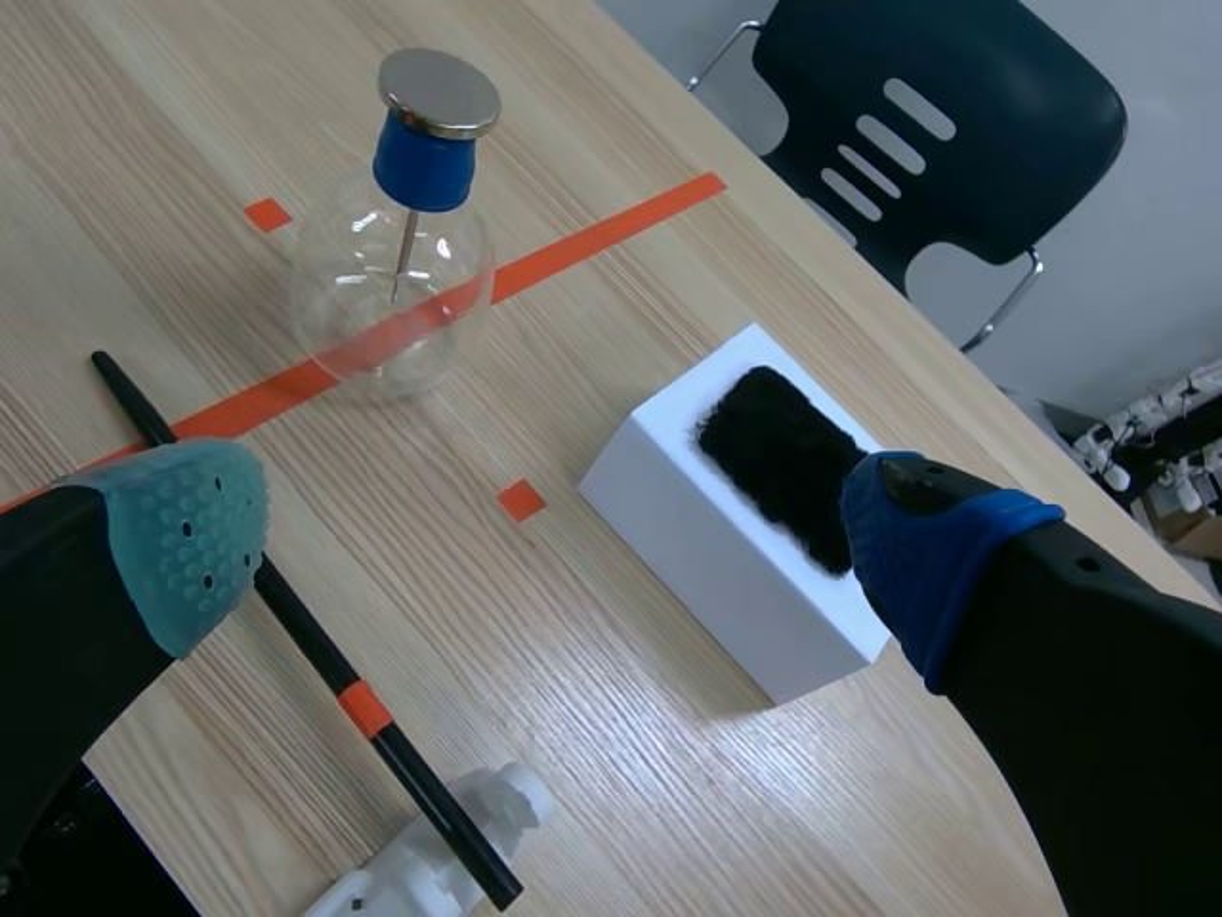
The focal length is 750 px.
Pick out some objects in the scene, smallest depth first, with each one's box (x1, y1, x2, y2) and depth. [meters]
1. white plastic part: [306, 764, 554, 917]; 0.244 m
2. clear glass vessel: [290, 50, 500, 395]; 0.322 m
3. white box: [579, 325, 890, 703]; 0.344 m
4. white plastic part: [1073, 430, 1113, 474]; 1.720 m
5. white plastic part: [1104, 464, 1130, 493]; 1.733 m
6. white plastic part: [1176, 478, 1203, 514]; 1.802 m

